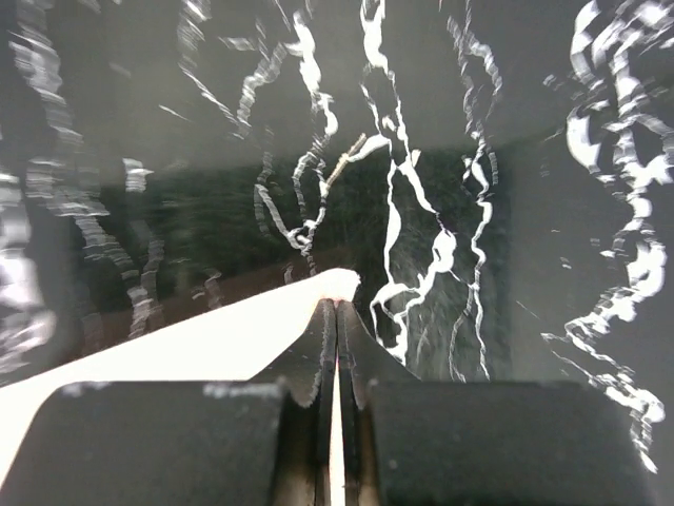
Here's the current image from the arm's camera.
Tell me the distance from the viewpoint to the spot at (66, 276).
Options: 134 mm | 208 mm
=> 208 mm
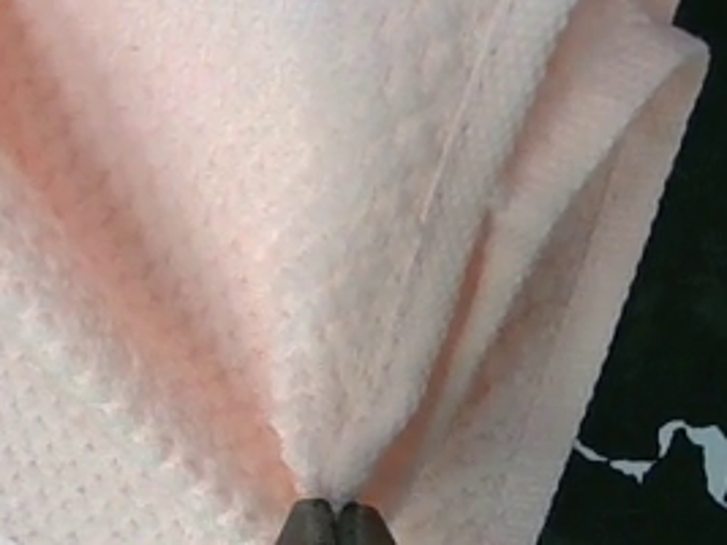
Tell me the distance from the viewpoint to the spot at (701, 175).
Options: 20 mm | 74 mm | 38 mm | 141 mm
=> 141 mm
